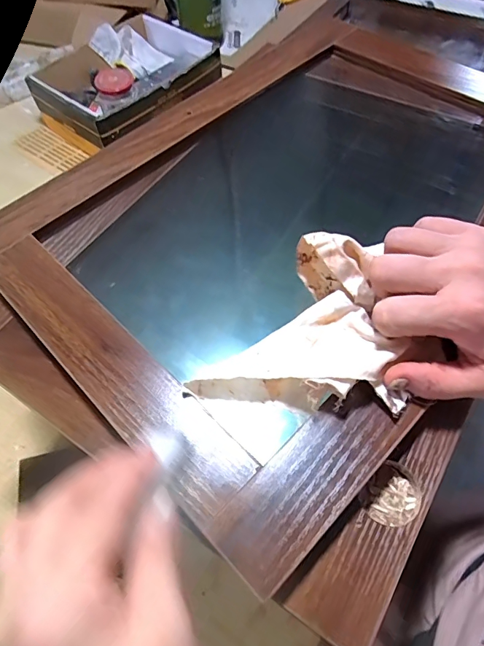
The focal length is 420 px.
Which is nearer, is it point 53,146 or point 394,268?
point 394,268

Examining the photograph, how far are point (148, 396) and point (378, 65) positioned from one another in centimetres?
42.9

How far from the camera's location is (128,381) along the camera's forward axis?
265 mm

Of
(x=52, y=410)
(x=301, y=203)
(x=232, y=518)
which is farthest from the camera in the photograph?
(x=301, y=203)

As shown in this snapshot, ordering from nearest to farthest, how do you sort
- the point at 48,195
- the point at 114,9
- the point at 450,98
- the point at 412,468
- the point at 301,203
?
1. the point at 412,468
2. the point at 48,195
3. the point at 450,98
4. the point at 301,203
5. the point at 114,9

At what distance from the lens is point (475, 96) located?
1.346ft

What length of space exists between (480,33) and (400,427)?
115.6cm

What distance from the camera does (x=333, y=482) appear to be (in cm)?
22.9

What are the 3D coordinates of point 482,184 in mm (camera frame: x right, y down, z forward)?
(248, -144, 437)

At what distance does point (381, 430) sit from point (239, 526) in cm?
9.4

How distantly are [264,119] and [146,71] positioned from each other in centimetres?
51.4

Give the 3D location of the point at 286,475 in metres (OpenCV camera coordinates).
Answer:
(0.024, 0.084, 0.232)

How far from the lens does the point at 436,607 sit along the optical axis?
0.296 metres

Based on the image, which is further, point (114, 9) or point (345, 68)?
point (114, 9)

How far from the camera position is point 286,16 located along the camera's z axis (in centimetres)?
118.1

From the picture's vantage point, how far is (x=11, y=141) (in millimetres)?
870

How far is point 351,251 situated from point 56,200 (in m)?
0.254

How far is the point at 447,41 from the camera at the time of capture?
0.985 metres

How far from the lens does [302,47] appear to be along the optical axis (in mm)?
477

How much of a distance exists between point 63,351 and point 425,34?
1210 mm

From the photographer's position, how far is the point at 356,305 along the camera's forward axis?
10.58 inches

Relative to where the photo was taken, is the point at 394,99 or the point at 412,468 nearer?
the point at 412,468

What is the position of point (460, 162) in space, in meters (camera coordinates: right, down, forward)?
(0.221, -0.163, 0.427)
